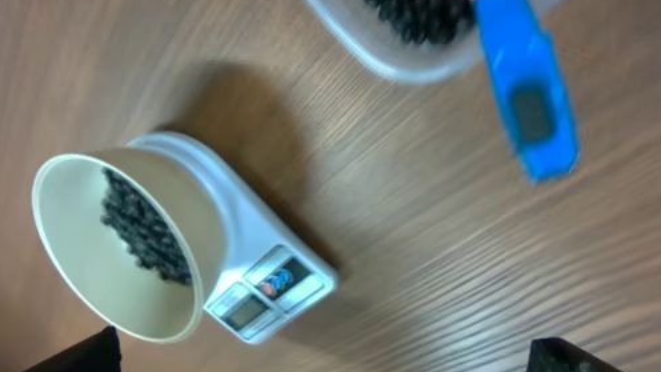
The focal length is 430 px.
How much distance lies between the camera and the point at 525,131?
0.599ft

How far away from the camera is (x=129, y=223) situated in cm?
37.6

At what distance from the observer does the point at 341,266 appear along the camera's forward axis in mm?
378

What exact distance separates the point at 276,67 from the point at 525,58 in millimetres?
192

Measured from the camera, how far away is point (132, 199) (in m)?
0.361

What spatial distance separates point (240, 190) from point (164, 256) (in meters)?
0.096

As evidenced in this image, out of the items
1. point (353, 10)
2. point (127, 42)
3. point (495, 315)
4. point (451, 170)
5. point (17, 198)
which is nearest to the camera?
point (353, 10)

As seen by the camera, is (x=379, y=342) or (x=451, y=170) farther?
(x=379, y=342)

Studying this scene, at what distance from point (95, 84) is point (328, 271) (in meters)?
0.281

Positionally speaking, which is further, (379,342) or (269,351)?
(269,351)

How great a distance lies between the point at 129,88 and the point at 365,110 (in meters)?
0.226

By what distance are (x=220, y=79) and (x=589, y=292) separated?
317 millimetres

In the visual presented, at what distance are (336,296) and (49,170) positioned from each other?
25.5cm

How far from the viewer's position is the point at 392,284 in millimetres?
364

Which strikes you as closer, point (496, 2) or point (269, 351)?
point (496, 2)

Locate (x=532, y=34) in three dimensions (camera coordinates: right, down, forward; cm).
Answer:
(8.3, -6.2, 17.8)

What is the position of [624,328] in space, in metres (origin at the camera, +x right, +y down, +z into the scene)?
(0.207, 0.100, 0.299)

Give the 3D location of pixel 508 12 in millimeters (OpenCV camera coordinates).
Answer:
(75, -72, 182)

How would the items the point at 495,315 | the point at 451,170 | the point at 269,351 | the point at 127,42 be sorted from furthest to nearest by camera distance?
the point at 269,351 → the point at 127,42 → the point at 495,315 → the point at 451,170

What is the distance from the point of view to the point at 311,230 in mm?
375

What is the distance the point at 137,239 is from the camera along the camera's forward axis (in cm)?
38.2

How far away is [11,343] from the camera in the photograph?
30.46 inches

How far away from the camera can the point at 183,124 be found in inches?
15.16
